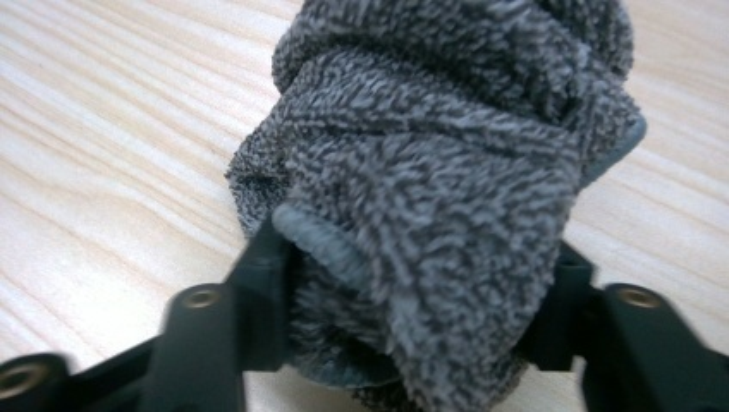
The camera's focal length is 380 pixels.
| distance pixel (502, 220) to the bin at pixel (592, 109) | bin not found |
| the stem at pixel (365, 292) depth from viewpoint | stem not visible |
| grey towel position in the image | (447, 163) |
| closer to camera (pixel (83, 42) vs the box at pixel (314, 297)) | no box in this image |
